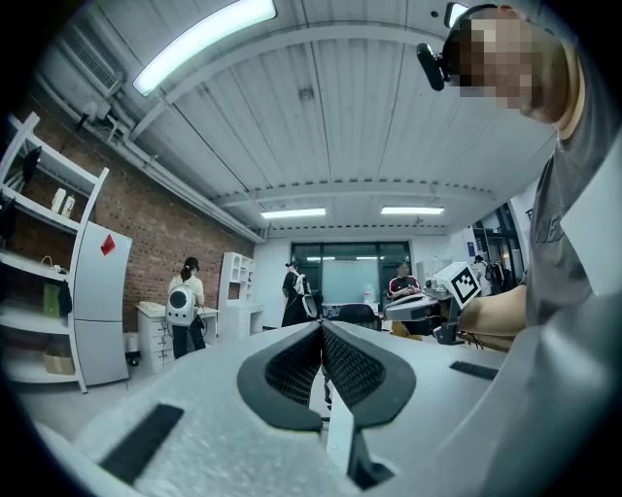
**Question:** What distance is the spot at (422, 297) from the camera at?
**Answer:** Roughly 27.6 centimeters.

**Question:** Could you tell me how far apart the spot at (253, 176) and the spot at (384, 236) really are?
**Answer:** Roughly 354.1 centimeters.

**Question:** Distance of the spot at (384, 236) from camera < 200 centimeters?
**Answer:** No.

